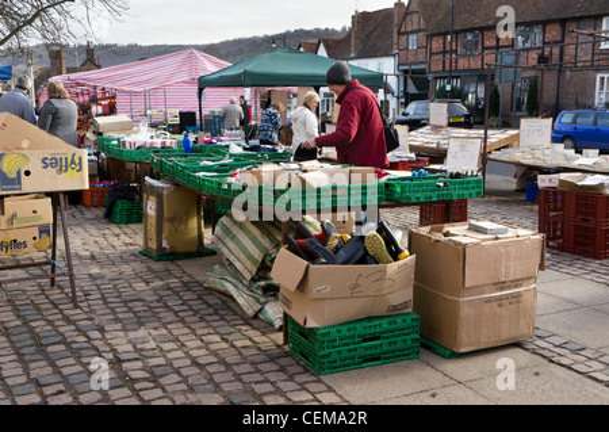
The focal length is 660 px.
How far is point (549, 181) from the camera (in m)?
7.953
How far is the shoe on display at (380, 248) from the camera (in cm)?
429.3
